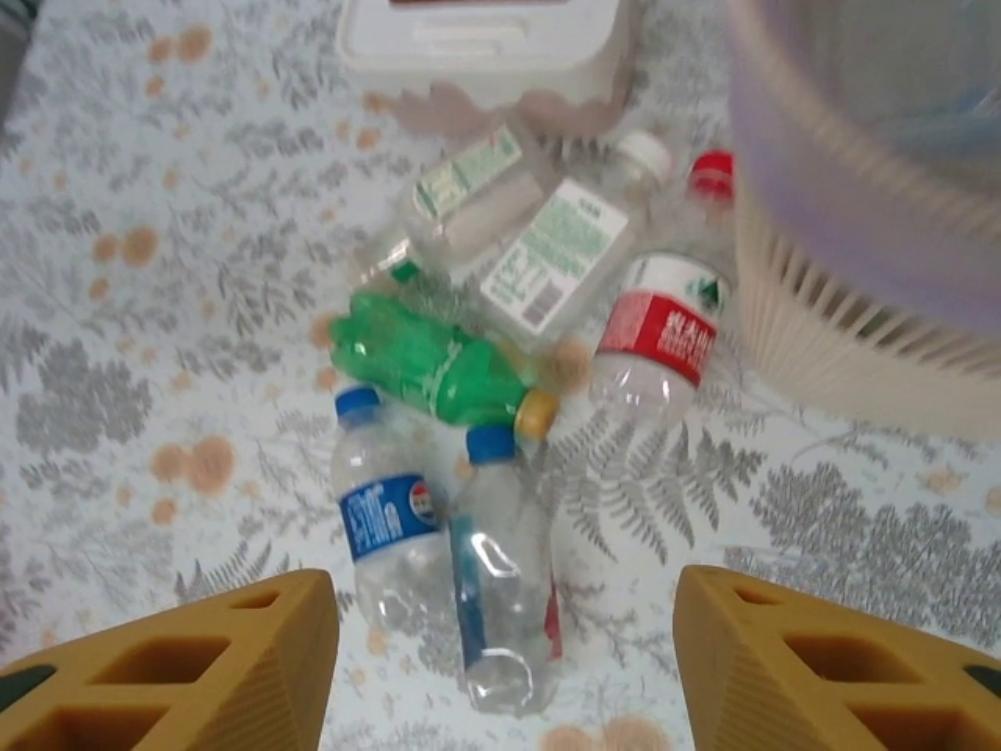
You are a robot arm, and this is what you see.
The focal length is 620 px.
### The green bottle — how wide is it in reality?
5.5 cm

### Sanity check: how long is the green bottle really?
16.1 cm

